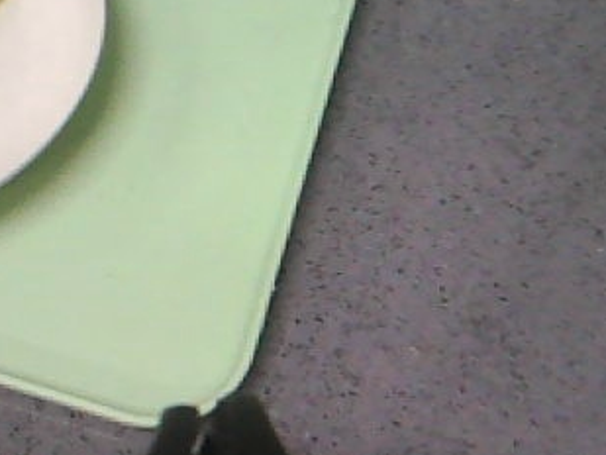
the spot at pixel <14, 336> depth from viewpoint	32.7 centimeters.
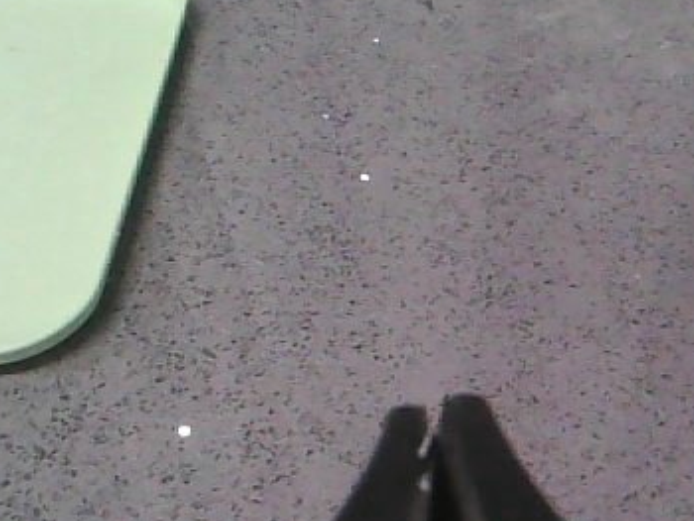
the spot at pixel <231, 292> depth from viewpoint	38.7 centimeters.
